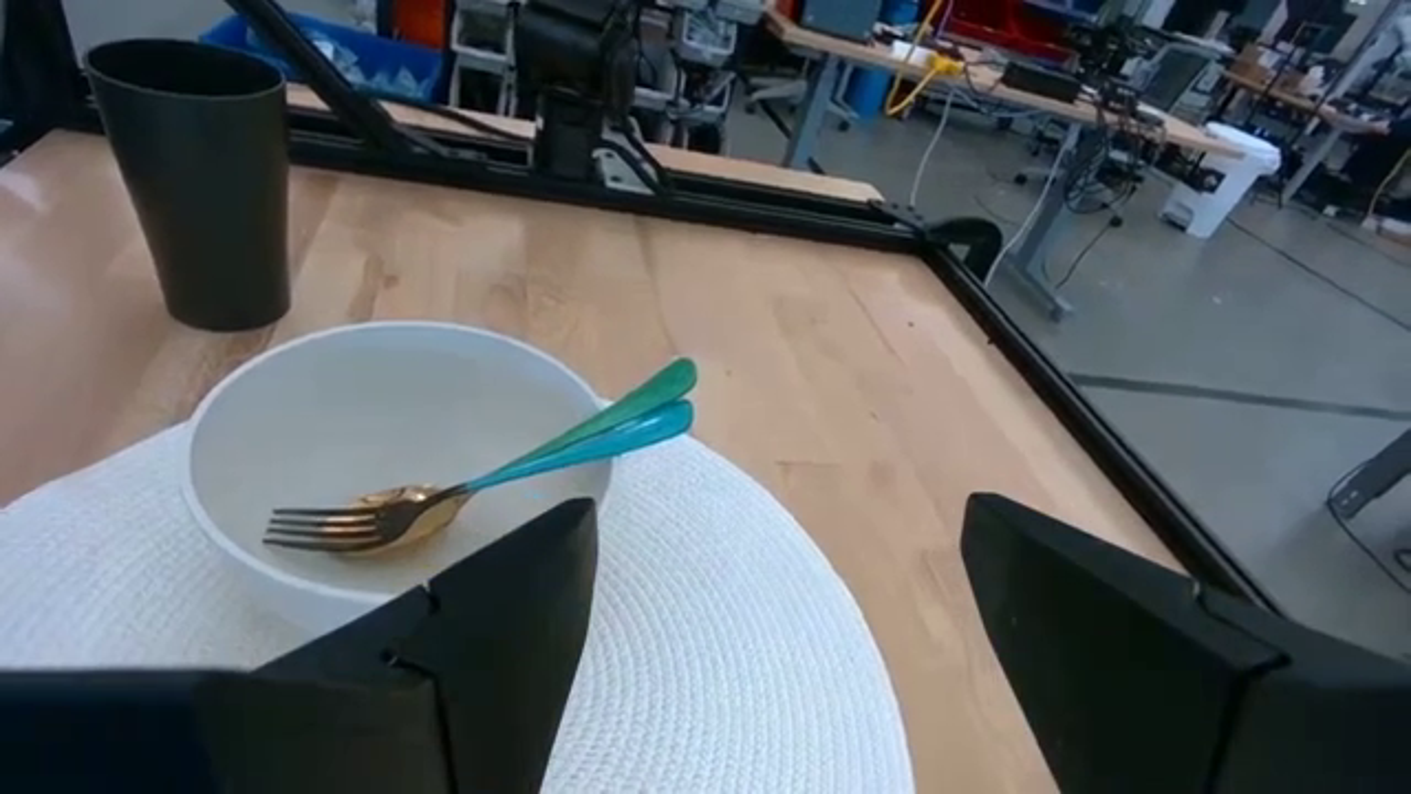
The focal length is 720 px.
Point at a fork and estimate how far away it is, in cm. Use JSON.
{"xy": [369, 528], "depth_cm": 28.8}
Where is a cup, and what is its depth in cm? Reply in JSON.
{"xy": [199, 188], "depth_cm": 33.3}
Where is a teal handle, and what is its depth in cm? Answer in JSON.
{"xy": [664, 422], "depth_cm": 28.2}
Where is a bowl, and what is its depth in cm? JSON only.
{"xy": [380, 406], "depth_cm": 31.5}
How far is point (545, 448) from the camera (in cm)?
28.8
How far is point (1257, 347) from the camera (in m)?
3.131
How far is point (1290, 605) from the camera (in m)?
1.777
